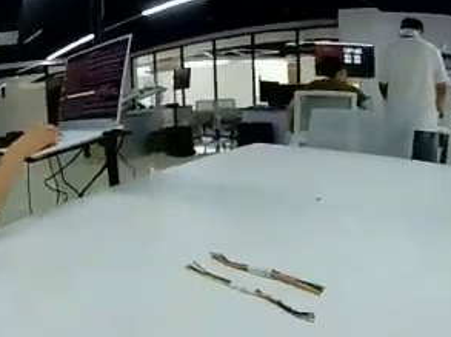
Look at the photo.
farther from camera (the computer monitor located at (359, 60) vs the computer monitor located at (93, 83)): the computer monitor located at (359, 60)
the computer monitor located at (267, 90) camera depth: 522.3 cm
